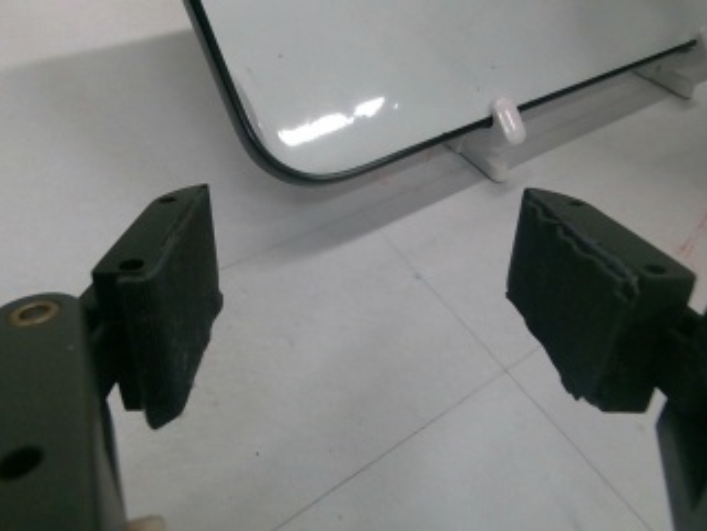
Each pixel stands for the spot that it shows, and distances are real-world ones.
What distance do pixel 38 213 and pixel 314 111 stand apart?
12.4cm

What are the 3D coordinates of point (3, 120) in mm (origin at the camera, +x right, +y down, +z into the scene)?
(-174, -72, 230)

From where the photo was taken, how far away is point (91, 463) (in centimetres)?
5.0

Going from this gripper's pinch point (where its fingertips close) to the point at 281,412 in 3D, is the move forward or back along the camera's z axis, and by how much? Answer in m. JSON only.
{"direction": "forward", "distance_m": 0.049}

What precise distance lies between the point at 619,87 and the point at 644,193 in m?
0.102

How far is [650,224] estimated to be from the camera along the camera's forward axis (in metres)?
0.235

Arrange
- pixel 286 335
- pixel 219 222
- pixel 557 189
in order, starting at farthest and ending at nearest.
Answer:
1. pixel 557 189
2. pixel 219 222
3. pixel 286 335

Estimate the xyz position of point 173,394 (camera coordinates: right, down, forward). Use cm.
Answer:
(-3.2, 2.3, 8.3)

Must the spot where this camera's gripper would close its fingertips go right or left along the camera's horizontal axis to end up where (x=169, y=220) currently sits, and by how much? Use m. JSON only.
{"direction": "left", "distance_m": 0.037}

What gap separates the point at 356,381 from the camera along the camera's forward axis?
0.547 ft

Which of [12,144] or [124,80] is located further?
[124,80]

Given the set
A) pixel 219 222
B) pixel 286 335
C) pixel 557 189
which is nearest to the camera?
pixel 286 335

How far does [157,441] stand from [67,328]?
0.297 feet

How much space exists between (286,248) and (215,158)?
6.7 cm

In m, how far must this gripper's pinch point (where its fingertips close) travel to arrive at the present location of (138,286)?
0.049

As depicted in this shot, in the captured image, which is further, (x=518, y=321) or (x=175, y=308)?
(x=518, y=321)

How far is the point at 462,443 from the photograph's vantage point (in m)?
0.158

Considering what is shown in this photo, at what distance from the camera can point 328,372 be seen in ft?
0.549

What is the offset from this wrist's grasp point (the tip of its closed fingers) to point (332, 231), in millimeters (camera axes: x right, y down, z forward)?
(-10, -10, 101)

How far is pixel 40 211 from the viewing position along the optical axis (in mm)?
197

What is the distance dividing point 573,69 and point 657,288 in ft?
0.679

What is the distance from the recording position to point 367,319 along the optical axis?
0.601 feet

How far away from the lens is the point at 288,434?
15.2cm

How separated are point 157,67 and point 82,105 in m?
0.051

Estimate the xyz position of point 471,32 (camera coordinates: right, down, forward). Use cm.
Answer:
(5.3, -10.5, 21.7)

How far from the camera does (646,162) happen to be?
10.46 inches

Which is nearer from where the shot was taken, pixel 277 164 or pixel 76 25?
pixel 277 164
